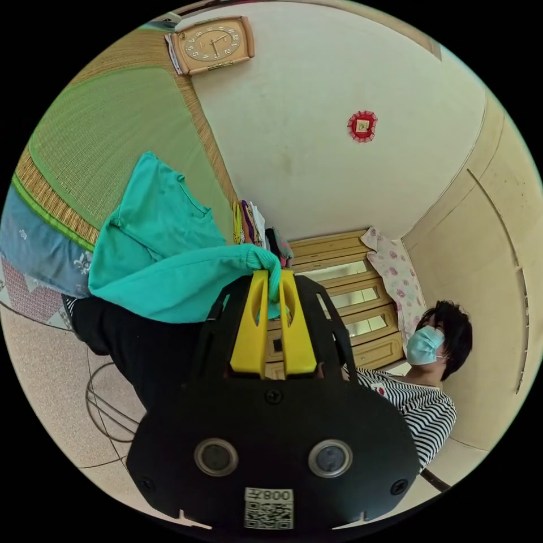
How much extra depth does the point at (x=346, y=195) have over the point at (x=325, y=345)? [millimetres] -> by 1450 millimetres
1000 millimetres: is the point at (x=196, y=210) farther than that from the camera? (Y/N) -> N.
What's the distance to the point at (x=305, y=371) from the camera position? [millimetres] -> About 61 millimetres.
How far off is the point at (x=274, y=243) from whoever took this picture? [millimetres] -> Approximately 1653 millimetres.
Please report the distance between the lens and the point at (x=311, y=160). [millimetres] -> 1104 millimetres or so.
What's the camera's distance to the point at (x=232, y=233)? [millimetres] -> The depth is 1086 millimetres.
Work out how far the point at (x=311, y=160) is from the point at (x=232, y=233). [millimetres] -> 910 millimetres
